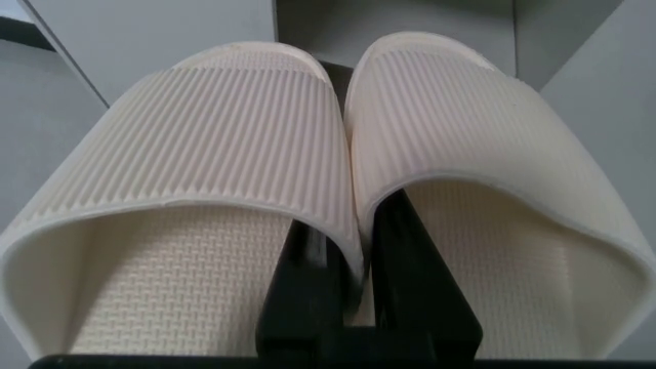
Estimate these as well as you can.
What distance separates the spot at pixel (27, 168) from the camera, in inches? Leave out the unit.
29.6

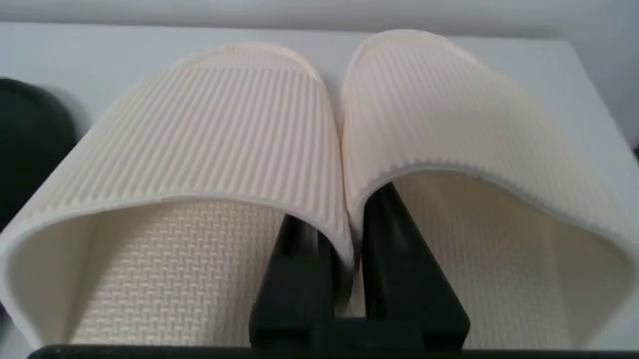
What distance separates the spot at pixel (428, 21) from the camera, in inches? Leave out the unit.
11.3

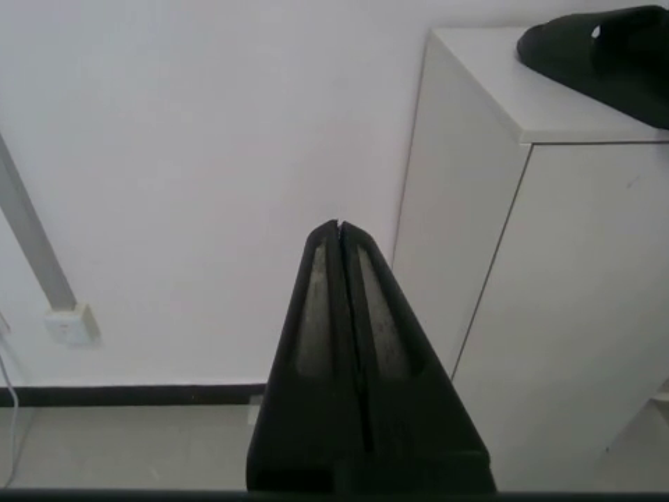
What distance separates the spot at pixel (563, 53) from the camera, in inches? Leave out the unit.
16.7

